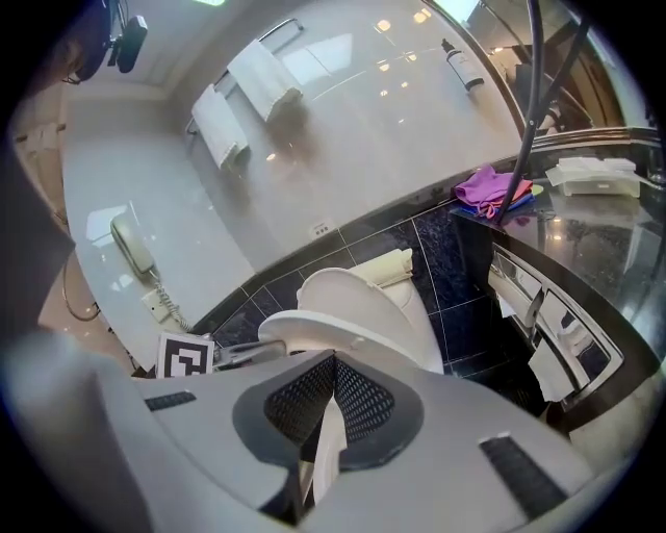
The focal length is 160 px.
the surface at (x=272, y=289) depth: 73.8 centimetres.
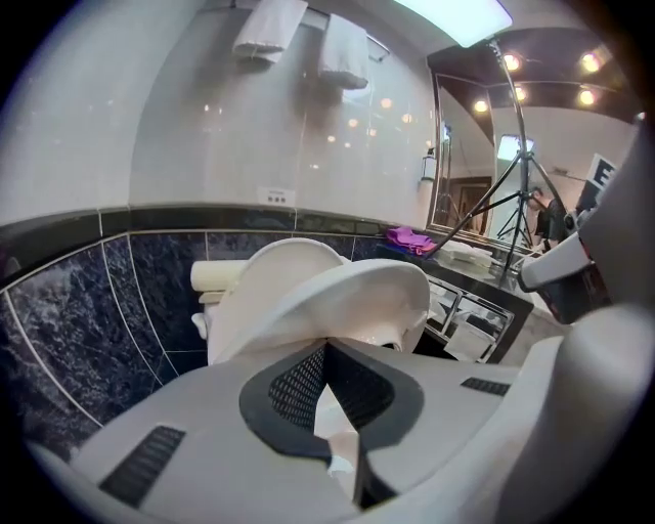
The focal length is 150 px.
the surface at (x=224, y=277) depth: 32.1 centimetres.
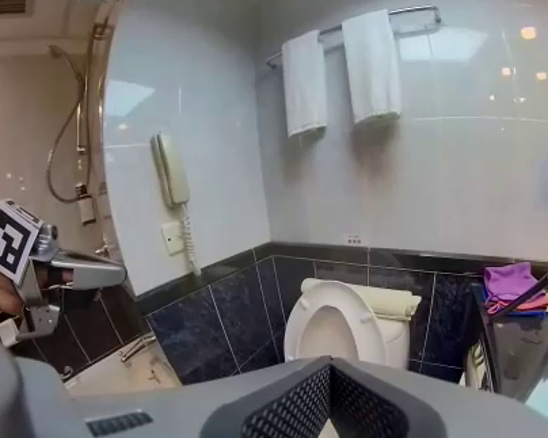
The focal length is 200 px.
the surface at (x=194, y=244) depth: 69.3 centimetres.
